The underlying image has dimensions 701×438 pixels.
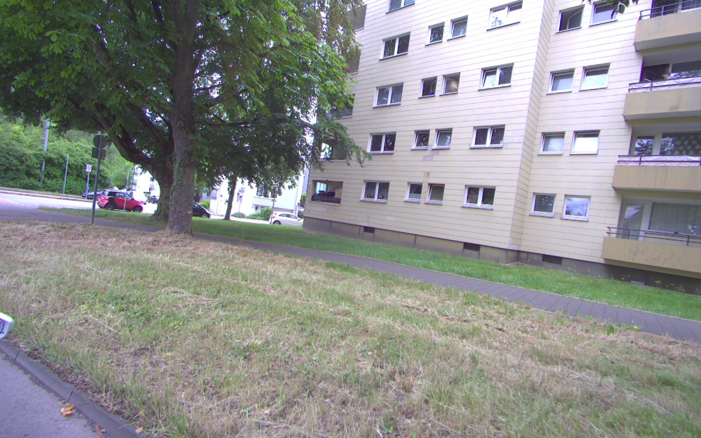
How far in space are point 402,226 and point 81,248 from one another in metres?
14.5

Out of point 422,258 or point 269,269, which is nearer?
point 269,269

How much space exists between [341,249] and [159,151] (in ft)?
40.6

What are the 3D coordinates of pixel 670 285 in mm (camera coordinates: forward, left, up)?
(12979, -11471, -1950)

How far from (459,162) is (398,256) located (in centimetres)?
647

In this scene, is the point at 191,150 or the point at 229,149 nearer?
the point at 191,150

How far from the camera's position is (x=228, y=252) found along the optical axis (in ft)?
27.6

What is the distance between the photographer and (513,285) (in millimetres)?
9490

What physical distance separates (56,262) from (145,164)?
41.5 ft

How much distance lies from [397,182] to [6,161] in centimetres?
3882

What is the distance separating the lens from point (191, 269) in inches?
237

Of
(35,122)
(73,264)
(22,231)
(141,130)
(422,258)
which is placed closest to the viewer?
(73,264)

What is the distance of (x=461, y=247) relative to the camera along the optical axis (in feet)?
55.0

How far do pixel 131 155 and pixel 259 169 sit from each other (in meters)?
7.77

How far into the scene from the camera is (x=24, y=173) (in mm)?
36119

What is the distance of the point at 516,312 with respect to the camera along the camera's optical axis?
602cm

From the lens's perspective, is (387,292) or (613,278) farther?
(613,278)

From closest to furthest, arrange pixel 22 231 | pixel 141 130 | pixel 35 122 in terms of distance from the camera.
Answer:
pixel 22 231 < pixel 141 130 < pixel 35 122

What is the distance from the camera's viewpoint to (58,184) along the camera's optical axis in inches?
1526

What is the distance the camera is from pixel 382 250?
1557cm

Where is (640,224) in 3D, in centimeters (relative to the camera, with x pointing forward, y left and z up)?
(1446, -1157, 17)

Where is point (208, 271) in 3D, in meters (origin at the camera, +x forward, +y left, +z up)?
(6.01, 2.39, -0.68)

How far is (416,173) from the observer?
18618 millimetres
